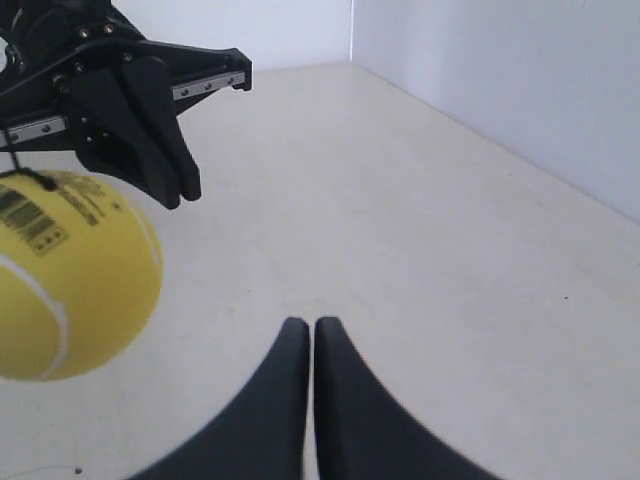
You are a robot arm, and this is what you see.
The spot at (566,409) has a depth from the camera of 290 mm.
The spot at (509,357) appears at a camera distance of 325 mm.
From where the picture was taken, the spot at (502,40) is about 567 mm away.
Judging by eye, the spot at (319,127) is 683 mm from the camera.
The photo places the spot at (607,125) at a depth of 466 mm.
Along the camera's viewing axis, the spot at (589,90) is 476 mm out.
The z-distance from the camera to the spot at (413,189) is 527 mm.
